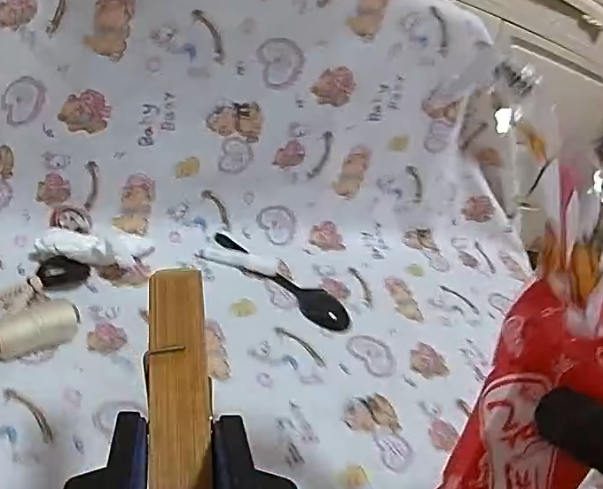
(1) Please tell me the depth of the crumpled white tissue seen at (102, 248) as seen from the camera. Report lengths in mm. Answer in JSON.
Solution: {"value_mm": 319}
(2) Need to know the nearer one: the black plastic spoon seen at (301, 291) or the bear-print cloth seen at (87, 96). Answer in JSON.
Solution: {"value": "bear-print cloth"}
(3) Guess how far the wooden clothespin seen at (176, 399) is from the lens. Report lengths in mm. Answer in JSON.
Solution: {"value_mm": 116}
(4) Farther one, the spot at pixel (348, 368) or the spot at pixel (318, 173)? Answer in JSON.
Solution: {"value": "spot at pixel (318, 173)"}
(5) What's the depth to the spot at pixel (528, 52) (mm)? Answer in JSON.
Solution: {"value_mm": 783}
(6) Of the spot at pixel (391, 385) and the spot at pixel (493, 30), which has the smaller depth? Answer in JSON.
Solution: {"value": "spot at pixel (391, 385)"}
(7) Compute the depth of the spot at pixel (247, 269) in camera coordinates. Report lengths in mm. Answer in JSON.
Solution: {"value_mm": 376}
(8) What distance is the spot at pixel (221, 116) from the camera at (mm)? Answer in JSON.
Solution: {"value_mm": 354}
